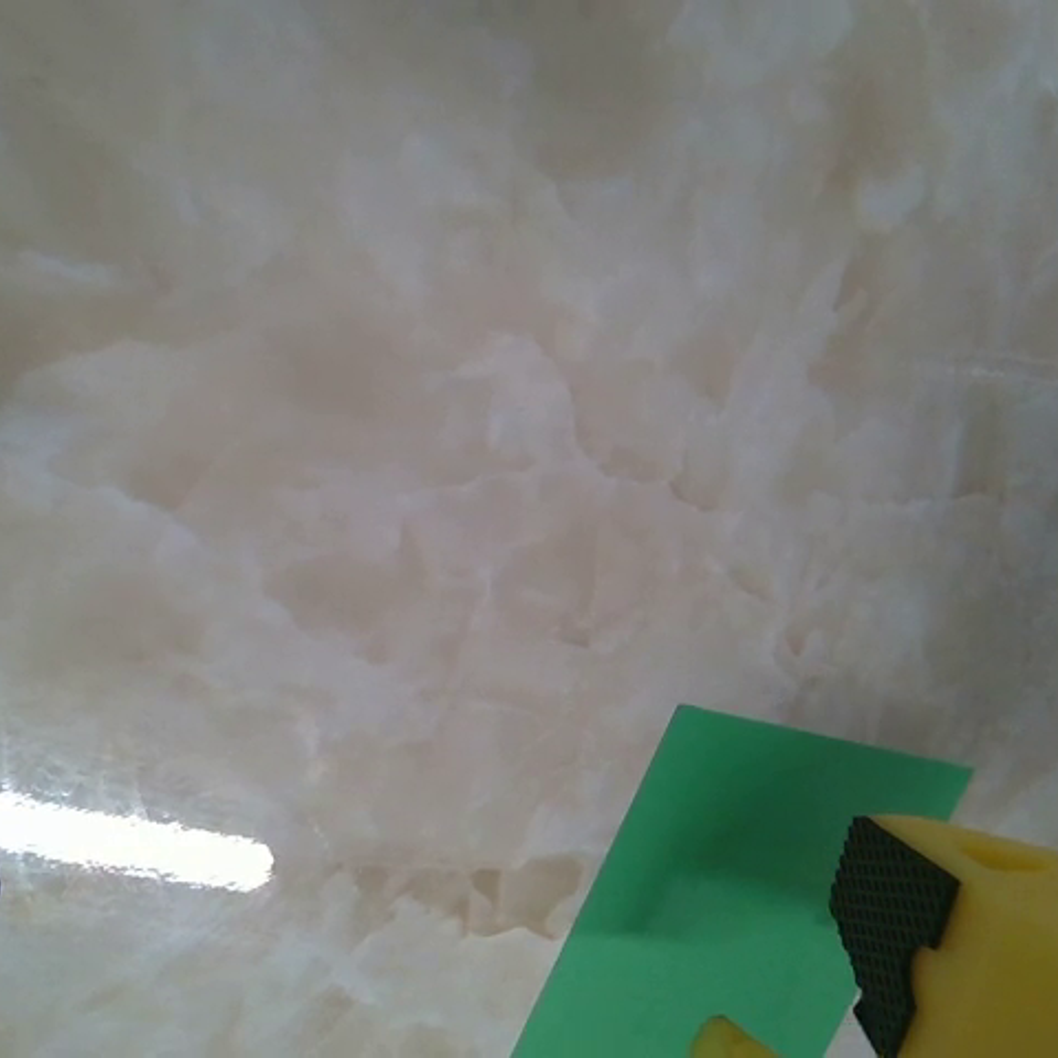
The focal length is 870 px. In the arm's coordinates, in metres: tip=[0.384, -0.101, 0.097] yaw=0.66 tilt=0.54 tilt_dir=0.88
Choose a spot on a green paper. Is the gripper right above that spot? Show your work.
Green paper: pixel (702, 924)
Going straight down, the gripper lands at: (188, 590)
Error right in the image ~ 0.156 m
Error up in the image ~ -0.150 m
Image right, in the arm's axes = (cos(yaw), sin(yaw)) = (cos(0.66), sin(0.66)) = (0.790, 0.613)
Image up, in the arm's axes = (-sin(yaw), cos(yaw)) = (-0.613, 0.790)
Move = error right * image right + error up * image up = 0.156 * (0.790, 0.613) + (-0.150) * (-0.613, 0.790) = (0.215, -0.023) m
Goal = tip + move = (0.384, -0.101) + (0.215, -0.023) = (0.599, -0.124) m
Distance to move = sqrt(0.215**2 + (-0.023)**2) = 0.216 m
Lined up (within 0.02 m)? 0.216 >= 0.02, so no
